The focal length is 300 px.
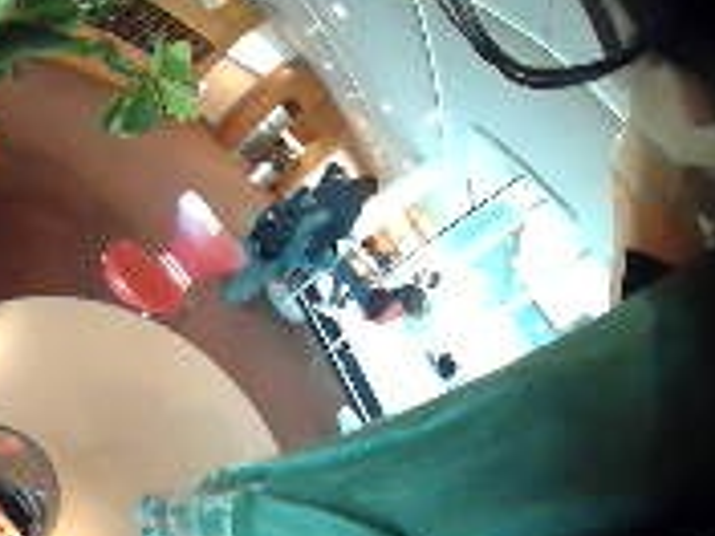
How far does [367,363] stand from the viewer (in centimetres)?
348.4

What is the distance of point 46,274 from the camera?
1100 mm

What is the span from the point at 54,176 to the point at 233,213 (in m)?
2.501

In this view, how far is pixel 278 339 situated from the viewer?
276.5 centimetres

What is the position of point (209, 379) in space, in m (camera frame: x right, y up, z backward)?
(-0.369, -0.264, -0.664)

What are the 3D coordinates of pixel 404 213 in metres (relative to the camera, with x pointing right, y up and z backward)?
(0.852, 1.013, -5.889)

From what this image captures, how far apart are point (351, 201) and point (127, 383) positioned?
283.6 centimetres

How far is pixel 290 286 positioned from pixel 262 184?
365.0cm

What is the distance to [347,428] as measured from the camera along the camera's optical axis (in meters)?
2.626

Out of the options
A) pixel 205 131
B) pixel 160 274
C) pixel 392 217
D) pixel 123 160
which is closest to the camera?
pixel 160 274

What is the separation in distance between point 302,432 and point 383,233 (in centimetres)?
440.4

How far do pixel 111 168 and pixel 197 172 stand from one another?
1.813 meters

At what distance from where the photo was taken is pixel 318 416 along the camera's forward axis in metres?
2.414

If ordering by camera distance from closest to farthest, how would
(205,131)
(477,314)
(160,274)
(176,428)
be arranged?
(176,428)
(160,274)
(477,314)
(205,131)

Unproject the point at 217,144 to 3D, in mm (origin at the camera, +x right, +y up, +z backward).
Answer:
(-2968, 3043, -6691)

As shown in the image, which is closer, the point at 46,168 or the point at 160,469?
the point at 160,469

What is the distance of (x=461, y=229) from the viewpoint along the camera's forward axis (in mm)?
4311

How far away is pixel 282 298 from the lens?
3.451 meters

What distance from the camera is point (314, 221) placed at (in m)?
2.558

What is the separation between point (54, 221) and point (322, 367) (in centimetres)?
276.8

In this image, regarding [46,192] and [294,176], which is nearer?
[46,192]

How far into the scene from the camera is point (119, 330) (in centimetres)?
53.2

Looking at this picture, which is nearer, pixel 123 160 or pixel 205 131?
pixel 123 160
